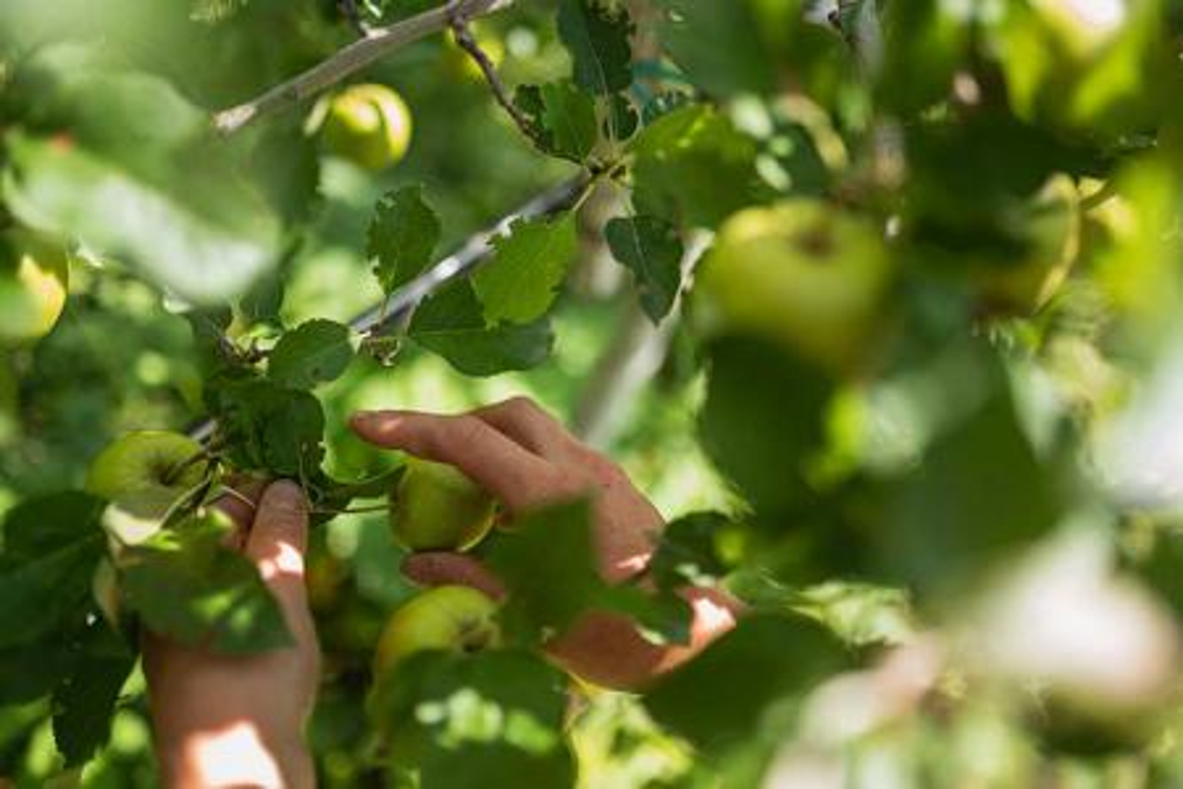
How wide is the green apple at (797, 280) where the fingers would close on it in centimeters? About 7.0 cm, judging by the image.
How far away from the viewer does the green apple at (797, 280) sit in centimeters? That's 82.4 cm.
